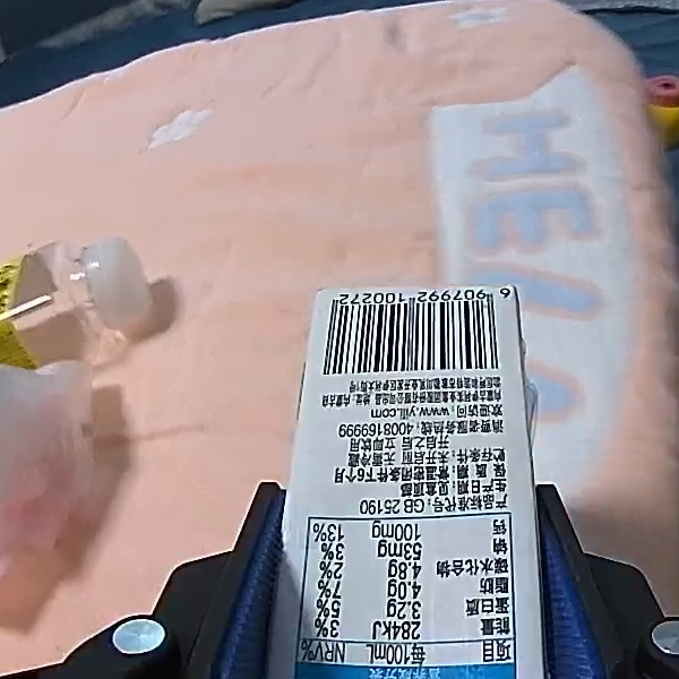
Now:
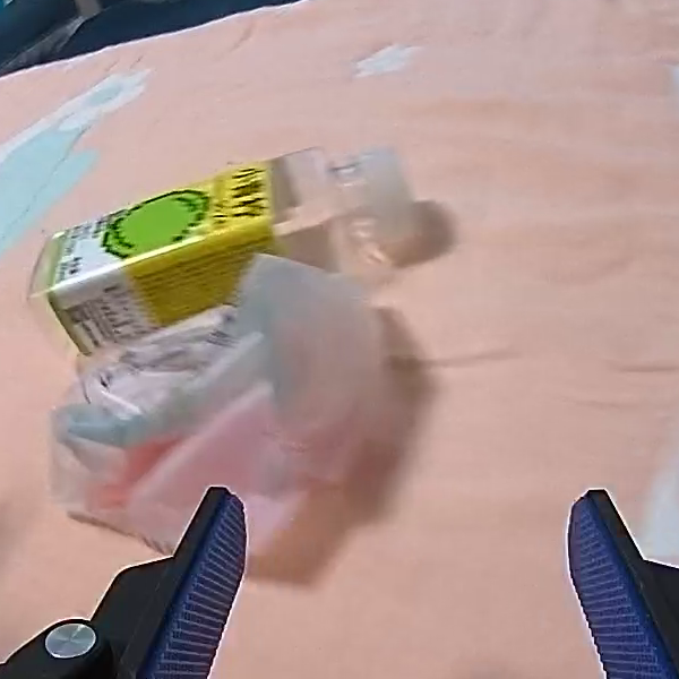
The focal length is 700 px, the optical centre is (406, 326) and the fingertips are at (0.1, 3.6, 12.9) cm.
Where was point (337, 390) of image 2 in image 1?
[37, 470]
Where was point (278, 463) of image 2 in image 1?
[0, 531]
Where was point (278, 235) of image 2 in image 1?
[19, 330]
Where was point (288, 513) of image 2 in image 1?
[2, 572]
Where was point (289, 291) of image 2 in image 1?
out of view
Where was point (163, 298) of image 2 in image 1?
out of view
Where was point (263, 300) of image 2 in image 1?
out of view
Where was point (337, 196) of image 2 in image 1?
[69, 289]
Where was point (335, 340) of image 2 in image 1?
[31, 430]
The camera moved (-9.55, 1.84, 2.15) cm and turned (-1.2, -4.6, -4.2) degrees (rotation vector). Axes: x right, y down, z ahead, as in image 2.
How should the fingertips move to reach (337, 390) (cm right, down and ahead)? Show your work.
Match in image 1: (37, 470)
Lens distortion: too large to triangulate
Estimated depth ≈ 21.1 cm
Right of the camera = (x - centre x) × depth / focal length = (337 - 406) × 21.1 / 700 = -2.1 cm
Down from the camera = (y - centre y) × depth / focal length = (390 - 326) × 21.1 / 700 = 1.9 cm
Offset = (right, down, depth) - fingertips = (-2.1, 1.9, 21.1) - (0.1, 3.6, 12.9) = (-2.2, -1.7, 8.2) cm
If I closed now, would that point be between the fingertips? no
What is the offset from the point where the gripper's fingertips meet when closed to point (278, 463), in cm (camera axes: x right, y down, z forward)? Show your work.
Match in image 1: (0, 531)
Lens distortion: too large to triangulate
Estimated depth ≈ 20.7 cm
Right of the camera = (x - centre x) × depth / focal length = (278 - 406) × 20.7 / 700 = -3.8 cm
Down from the camera = (y - centre y) × depth / focal length = (463 - 326) × 20.7 / 700 = 4.1 cm
Offset = (right, down, depth) - fingertips = (-3.8, 4.1, 20.7) - (0.1, 3.6, 12.9) = (-3.9, 0.5, 7.8) cm
If I closed now, would that point be between the fingertips? no
